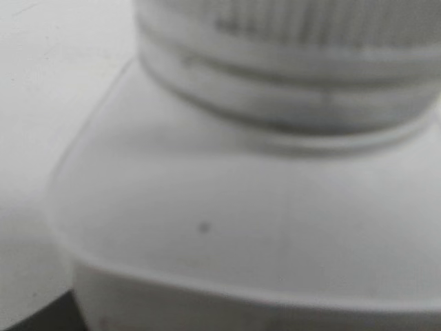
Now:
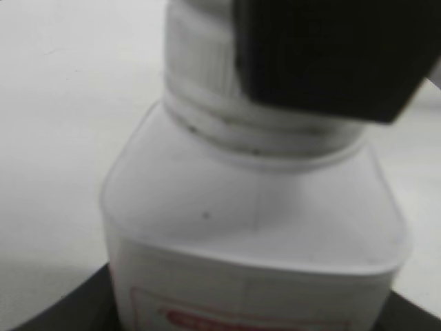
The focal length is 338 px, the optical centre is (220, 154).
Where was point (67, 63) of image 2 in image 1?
[54, 14]
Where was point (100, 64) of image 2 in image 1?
[90, 13]
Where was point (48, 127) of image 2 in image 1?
[33, 89]
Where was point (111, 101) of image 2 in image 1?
[103, 55]
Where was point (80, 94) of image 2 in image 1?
[69, 49]
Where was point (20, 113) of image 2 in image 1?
[2, 75]
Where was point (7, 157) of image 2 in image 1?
out of view
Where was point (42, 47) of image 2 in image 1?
out of view
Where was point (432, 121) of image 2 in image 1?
out of view
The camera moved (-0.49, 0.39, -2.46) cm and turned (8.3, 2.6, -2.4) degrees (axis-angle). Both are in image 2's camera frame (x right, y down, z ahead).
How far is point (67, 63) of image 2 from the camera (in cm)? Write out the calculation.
Same point in image 1: (54, 14)
Lens distortion: small
With the camera's turn undone = (54, 14) rotated by (-8.3, -2.6, 2.4) degrees = (48, 59)
Parallax in x = 48 - 67 = -19 px
Pixels from centre = 48 - 220 = -172 px
Depth = (focal length × move right - pixels from centre × move ahead) / parallax = (338 × (-0.49) - (-172) × (-2.46)) / (-19) = (-165.62 - 423.12) / (-19) = -588.74 / (-19) = 31.0 cm
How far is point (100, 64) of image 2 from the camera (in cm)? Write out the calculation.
Same point in image 1: (90, 13)
Lens distortion: small
With the camera's turn undone = (90, 13) rotated by (-8.3, -2.6, 2.4) degrees = (84, 60)
Parallax in x = 84 - 100 = -16 px
Pixels from centre = 84 - 220 = -136 px
Depth = (focal length × move right - pixels from centre × move ahead) / parallax = (338 × (-0.49) - (-136) × (-2.46)) / (-16) = (-165.62 - 334.56) / (-16) = -500.18 / (-16) = 31.3 cm
